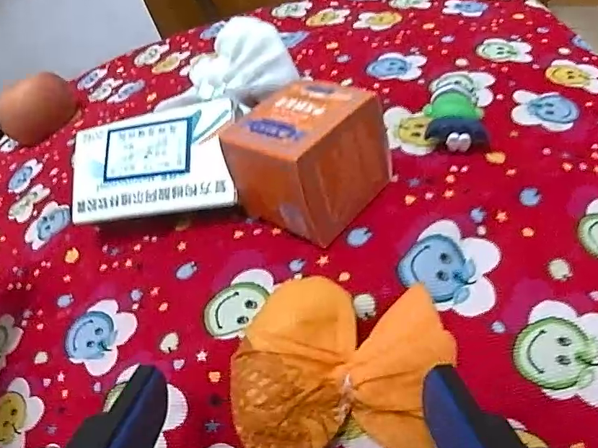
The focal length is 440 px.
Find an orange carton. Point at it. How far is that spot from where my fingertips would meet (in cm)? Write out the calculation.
Where the fingertips would meet: at (296, 379), depth ~ 12.9 cm
Orange carton: at (305, 158), depth ~ 14.4 cm
Forward = object depth - fingertip depth = 14.4 - 12.9 = 1.5 cm
Right of the fingertips ~ 0.3 cm
Down from the fingertips ~ -6.9 cm
Total distance = sqrt(forward**2 + right**2 + down**2) = sqrt(1.5**2 + 0.3**2 + (-6.9)**2) = 7.1 cm
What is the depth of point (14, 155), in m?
0.349
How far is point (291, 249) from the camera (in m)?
0.177
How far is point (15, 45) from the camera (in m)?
1.458
